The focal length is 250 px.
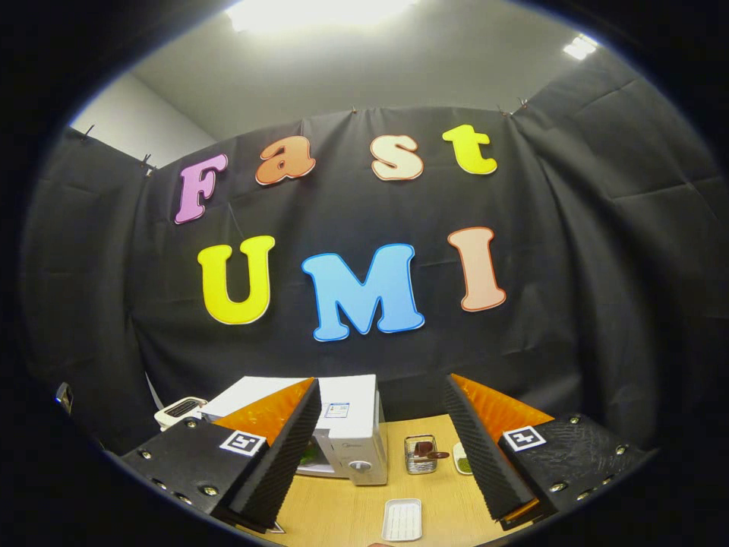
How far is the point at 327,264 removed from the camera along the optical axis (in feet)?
2.481

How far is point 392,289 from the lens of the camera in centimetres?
75.1

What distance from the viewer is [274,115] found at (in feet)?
5.420

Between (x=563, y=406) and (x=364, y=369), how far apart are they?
751mm

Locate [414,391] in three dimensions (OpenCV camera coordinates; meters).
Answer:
(0.159, 0.436, 0.693)

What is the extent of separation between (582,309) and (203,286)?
1342 mm

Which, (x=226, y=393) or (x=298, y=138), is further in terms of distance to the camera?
(x=298, y=138)

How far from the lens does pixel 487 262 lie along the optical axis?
743 mm

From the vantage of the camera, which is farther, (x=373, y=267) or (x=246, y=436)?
(x=373, y=267)

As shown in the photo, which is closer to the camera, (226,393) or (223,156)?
(226,393)

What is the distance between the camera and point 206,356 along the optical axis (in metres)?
0.695

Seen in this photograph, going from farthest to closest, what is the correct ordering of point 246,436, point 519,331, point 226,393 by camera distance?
1. point 519,331
2. point 226,393
3. point 246,436

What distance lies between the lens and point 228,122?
155.8 cm

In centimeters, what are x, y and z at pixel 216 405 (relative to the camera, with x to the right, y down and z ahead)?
(-35.9, 34.9, 41.4)

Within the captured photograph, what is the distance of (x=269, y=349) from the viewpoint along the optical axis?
724mm

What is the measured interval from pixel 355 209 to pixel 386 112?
56.0 centimetres

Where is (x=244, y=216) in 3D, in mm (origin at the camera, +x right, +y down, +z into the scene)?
(-418, -226, 753)

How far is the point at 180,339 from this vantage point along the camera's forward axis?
0.675m

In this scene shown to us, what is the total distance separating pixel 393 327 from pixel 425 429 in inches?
15.19

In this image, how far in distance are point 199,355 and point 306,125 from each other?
1.075m

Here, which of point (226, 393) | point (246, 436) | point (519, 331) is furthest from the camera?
point (519, 331)

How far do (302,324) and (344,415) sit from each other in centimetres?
39.8

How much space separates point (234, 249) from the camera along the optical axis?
74.3 centimetres
